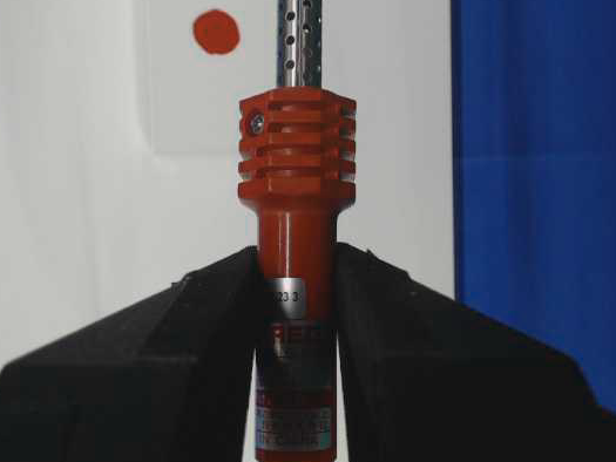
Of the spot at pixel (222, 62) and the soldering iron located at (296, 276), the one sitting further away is the spot at pixel (222, 62).
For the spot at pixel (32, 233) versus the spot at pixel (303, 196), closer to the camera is the spot at pixel (303, 196).
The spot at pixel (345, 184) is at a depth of 0.150 m.
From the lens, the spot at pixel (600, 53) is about 0.373 m away.
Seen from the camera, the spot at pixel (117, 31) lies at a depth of 0.331 m.
